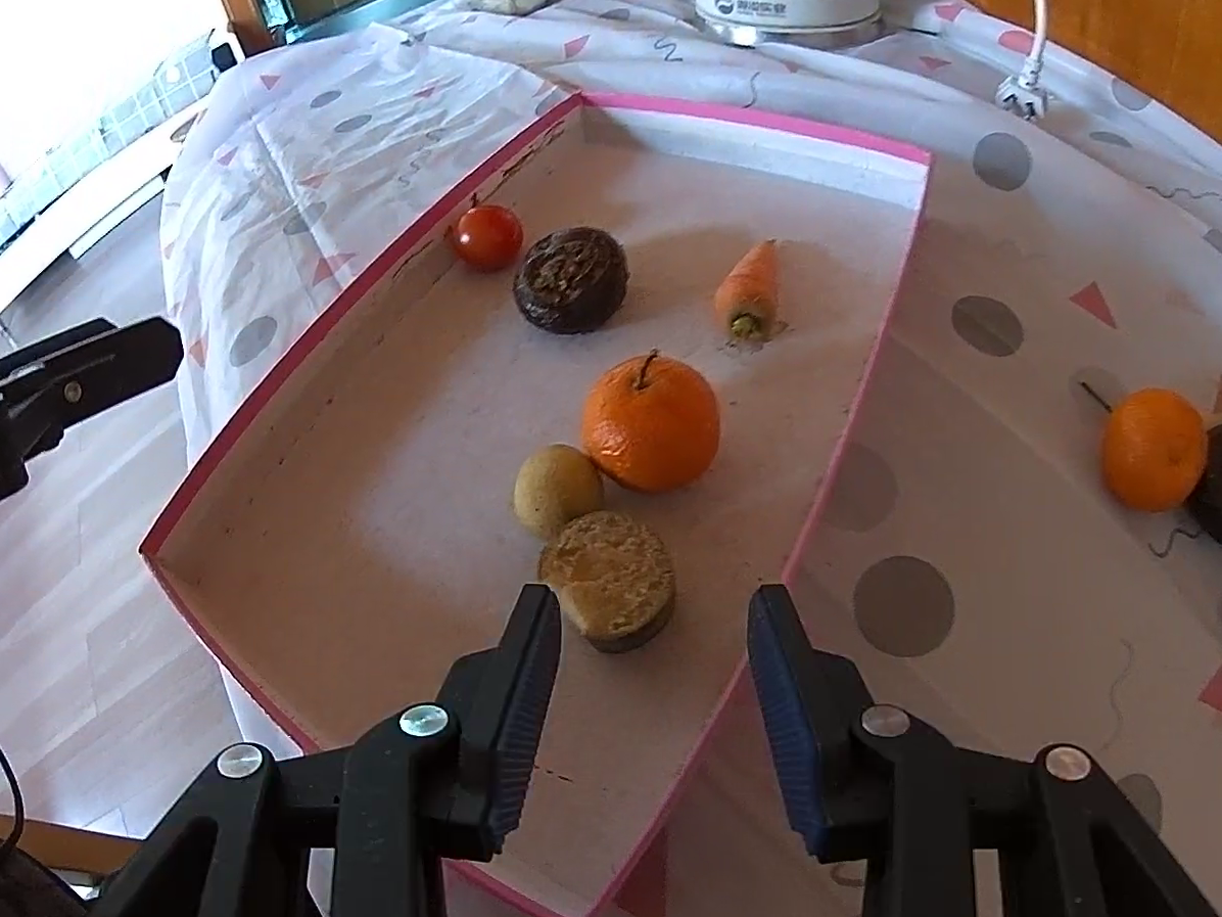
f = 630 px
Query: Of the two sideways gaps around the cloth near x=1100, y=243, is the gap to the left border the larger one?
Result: yes
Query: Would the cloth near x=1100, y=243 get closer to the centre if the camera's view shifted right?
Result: yes
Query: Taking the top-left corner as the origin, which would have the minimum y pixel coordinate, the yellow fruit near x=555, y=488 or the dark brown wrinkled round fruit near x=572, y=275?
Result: the dark brown wrinkled round fruit
